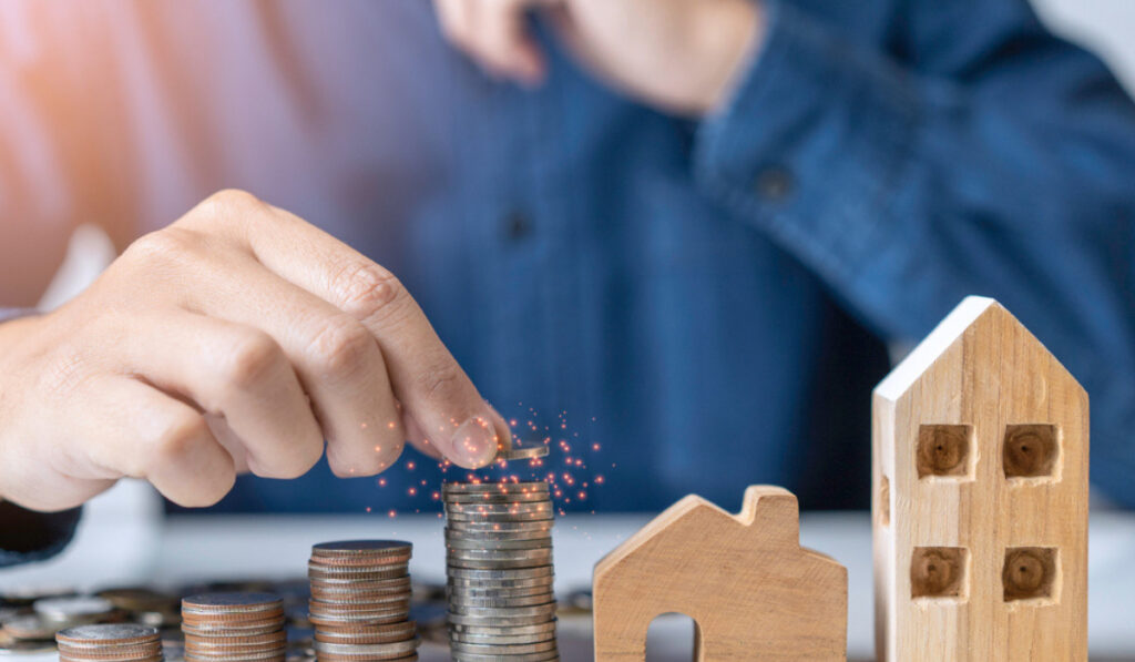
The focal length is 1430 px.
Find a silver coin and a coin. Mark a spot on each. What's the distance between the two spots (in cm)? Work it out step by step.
Silver coin: at (497, 498), depth ≈ 33.3 cm
Coin: at (361, 549), depth ≈ 33.5 cm
Gap across the image ≈ 3.4 cm
Depth gap = 33.5 − 33.3 = 0.2 cm
Distance = √(gap across the image² + depth gap²) = √(3.4² + 0.2²) = 3.4 cm
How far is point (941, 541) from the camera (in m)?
0.320
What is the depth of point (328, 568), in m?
0.332
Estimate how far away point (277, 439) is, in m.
0.320
